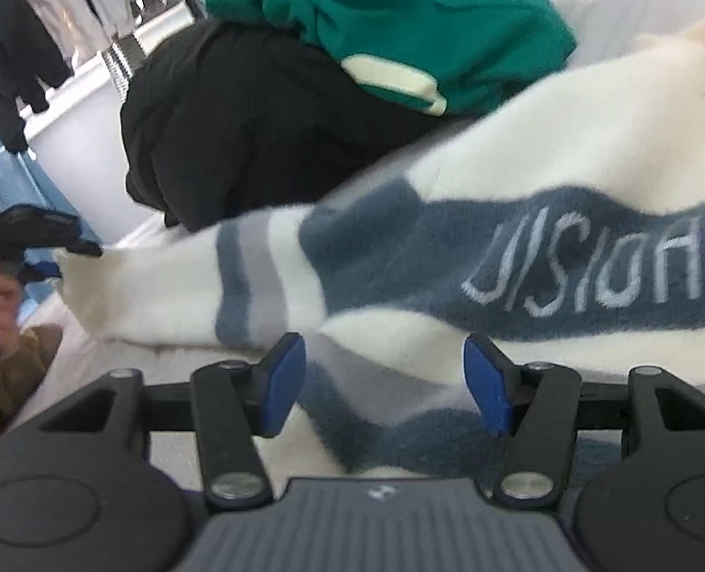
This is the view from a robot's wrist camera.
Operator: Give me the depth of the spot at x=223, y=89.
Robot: From the viewpoint of this photo, the spot at x=223, y=89 is 459 mm away.
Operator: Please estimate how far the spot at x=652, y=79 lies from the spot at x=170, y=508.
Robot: The spot at x=652, y=79 and the spot at x=170, y=508 are 322 mm apart.
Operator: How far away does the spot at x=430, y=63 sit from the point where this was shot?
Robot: In this image, the depth of the spot at x=430, y=63 is roughly 426 mm.
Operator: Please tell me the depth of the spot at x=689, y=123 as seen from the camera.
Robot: The photo places the spot at x=689, y=123 at a depth of 234 mm.
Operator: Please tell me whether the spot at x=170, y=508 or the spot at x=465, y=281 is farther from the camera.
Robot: Between the spot at x=465, y=281 and the spot at x=170, y=508, the one that lies farther from the camera is the spot at x=465, y=281.
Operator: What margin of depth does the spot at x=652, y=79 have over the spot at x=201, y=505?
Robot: The front-to-back separation from the spot at x=201, y=505 back to the spot at x=652, y=79 is 187 mm.
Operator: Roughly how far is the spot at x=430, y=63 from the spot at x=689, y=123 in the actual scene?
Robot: Going straight from the spot at x=430, y=63 to the spot at x=689, y=123 covers 259 mm.
